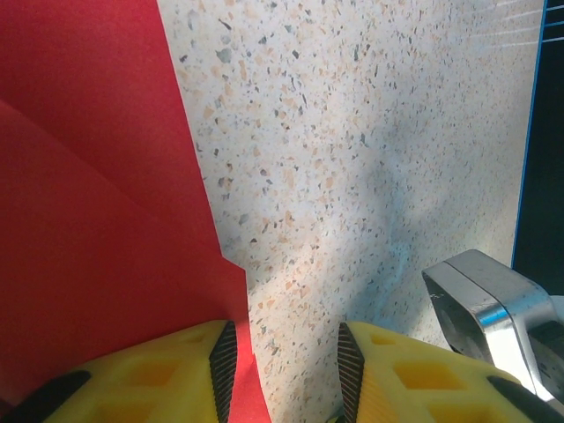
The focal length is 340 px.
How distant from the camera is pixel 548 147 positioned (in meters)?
0.485

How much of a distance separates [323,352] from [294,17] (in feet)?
0.406

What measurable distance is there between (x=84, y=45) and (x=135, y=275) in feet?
0.150

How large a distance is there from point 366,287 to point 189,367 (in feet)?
0.366

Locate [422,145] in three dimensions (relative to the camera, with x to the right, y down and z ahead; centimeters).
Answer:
(7.6, -3.5, 18.5)

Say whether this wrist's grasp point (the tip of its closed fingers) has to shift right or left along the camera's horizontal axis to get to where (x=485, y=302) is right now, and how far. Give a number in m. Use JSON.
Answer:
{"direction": "right", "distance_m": 0.062}

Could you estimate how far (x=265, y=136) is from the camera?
0.100 metres

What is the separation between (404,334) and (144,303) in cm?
17.7

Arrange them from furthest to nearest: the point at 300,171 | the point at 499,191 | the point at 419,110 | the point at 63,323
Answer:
the point at 499,191 > the point at 419,110 > the point at 300,171 > the point at 63,323

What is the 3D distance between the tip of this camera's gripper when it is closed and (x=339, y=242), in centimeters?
5.4

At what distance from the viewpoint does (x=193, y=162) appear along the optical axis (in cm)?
8.3

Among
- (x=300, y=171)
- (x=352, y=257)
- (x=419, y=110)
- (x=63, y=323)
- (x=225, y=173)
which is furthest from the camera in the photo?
(x=419, y=110)

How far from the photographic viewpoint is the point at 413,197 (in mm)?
187

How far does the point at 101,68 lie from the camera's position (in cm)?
6.5

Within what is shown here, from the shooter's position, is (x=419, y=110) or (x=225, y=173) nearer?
(x=225, y=173)

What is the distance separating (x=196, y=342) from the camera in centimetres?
7.6

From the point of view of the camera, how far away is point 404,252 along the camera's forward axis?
0.188 metres

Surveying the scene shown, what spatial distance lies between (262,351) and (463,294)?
69 millimetres

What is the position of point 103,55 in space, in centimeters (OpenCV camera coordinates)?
(-3.4, -3.0, 6.5)

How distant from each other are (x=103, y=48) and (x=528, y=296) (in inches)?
5.03

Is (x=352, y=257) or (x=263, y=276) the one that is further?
(x=352, y=257)

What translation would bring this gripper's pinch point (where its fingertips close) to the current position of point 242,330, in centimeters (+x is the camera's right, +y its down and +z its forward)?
(-1.3, 0.1, 1.0)

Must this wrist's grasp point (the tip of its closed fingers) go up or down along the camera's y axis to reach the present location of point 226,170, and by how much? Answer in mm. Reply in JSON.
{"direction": "up", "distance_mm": 45}

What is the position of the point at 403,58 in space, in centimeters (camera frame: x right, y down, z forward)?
(5.5, -7.0, 15.5)

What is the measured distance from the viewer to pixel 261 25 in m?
0.093

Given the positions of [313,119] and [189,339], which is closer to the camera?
[189,339]

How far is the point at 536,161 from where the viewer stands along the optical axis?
500 mm
